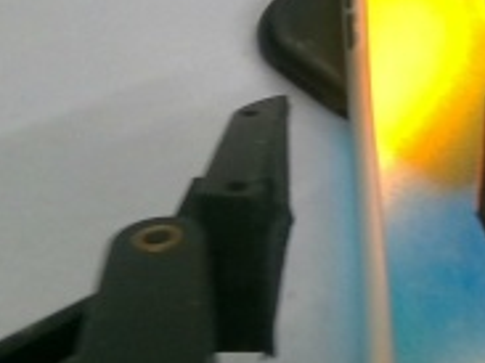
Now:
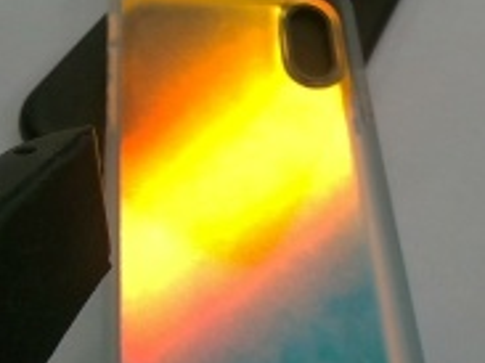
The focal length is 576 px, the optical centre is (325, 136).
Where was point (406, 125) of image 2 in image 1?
out of view
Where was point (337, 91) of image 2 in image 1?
out of view
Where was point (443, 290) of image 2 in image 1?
out of view
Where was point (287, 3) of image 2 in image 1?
out of view
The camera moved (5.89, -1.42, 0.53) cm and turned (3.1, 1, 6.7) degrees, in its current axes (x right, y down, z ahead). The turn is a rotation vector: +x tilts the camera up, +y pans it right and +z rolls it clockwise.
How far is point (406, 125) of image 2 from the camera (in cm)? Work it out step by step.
In image 1: out of view, so can't triangulate
Estimated depth ≈ 19.7 cm
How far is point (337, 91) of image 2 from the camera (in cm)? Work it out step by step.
In image 1: out of view, so can't triangulate
Estimated depth ≈ 18.4 cm
